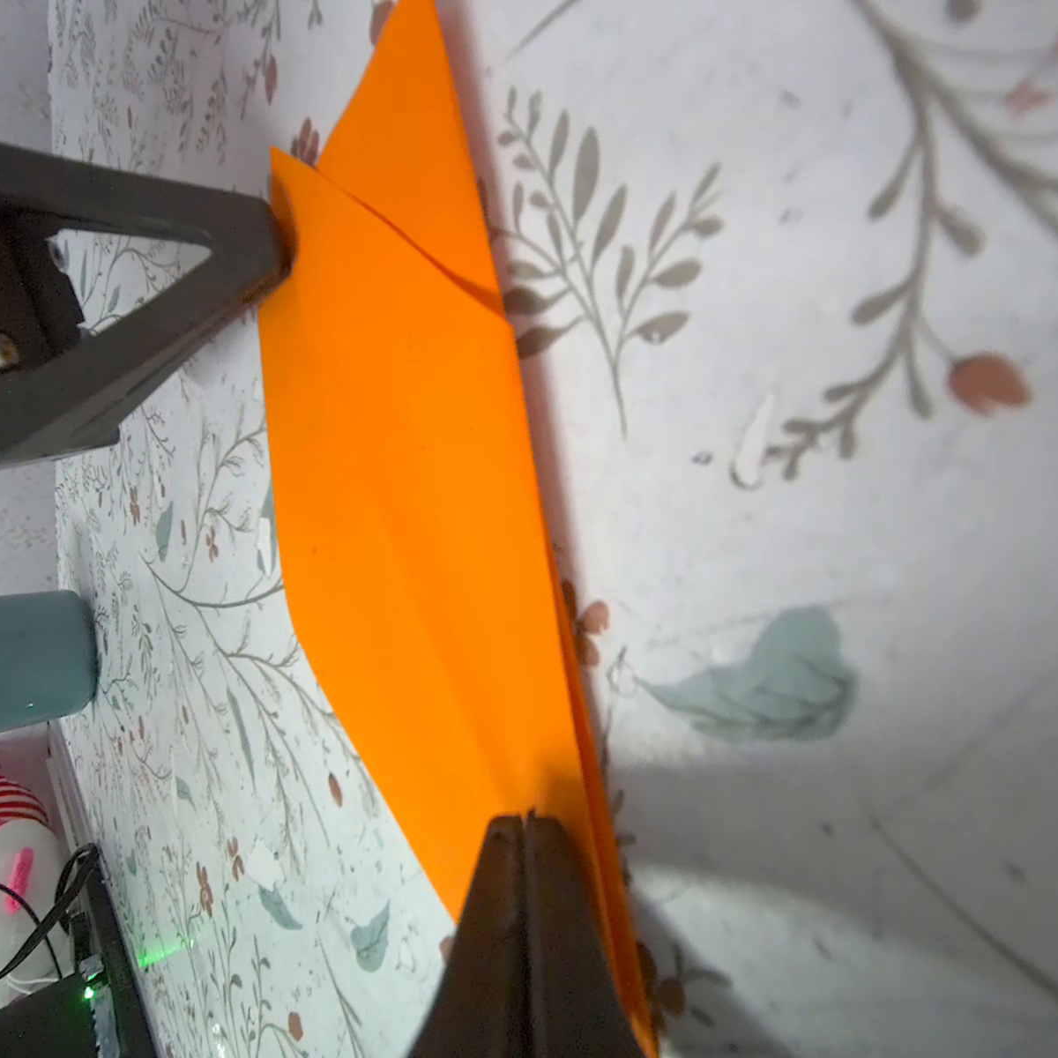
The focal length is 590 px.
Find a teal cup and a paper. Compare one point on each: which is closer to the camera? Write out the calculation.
Teal cup: at (6, 663), depth ≈ 34.1 cm
Paper: at (403, 460), depth ≈ 11.9 cm
Comparison: 11.9 < 34.1
Answer: paper
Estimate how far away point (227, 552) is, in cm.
19.8
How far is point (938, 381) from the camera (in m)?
0.058
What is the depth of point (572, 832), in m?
0.091
